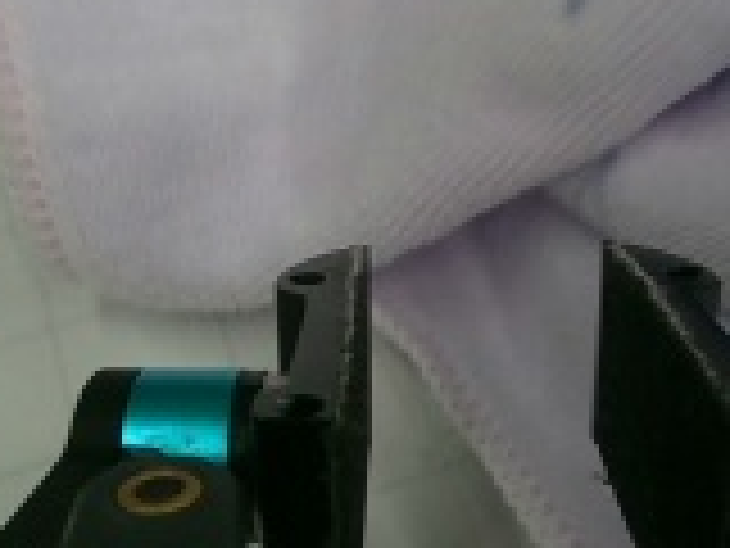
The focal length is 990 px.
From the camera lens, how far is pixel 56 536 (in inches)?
2.87

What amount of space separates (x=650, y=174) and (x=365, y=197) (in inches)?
1.52

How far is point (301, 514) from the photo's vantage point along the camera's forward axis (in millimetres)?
74

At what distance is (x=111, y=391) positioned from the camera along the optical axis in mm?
84

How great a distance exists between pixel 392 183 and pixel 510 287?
22 millimetres

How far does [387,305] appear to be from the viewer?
13.4 cm

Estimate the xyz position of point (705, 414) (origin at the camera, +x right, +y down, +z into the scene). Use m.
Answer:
(0.027, 0.011, 0.077)

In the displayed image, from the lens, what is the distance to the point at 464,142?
131 millimetres

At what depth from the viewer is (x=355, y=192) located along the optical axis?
140 millimetres

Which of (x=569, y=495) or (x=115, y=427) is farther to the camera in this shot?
(x=569, y=495)

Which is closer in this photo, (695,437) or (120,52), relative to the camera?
(695,437)

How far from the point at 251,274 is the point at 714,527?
7.9cm

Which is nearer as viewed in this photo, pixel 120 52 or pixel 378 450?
pixel 378 450

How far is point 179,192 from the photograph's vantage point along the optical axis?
0.15 meters

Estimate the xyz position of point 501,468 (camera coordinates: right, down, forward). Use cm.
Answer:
(1.8, 2.6, 13.2)

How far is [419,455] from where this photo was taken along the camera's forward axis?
0.14 meters
